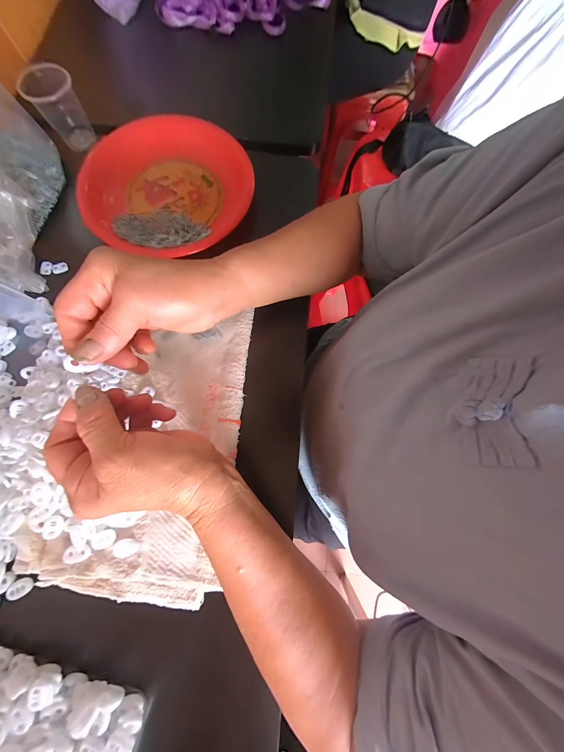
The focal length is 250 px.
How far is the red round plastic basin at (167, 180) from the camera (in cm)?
33.6
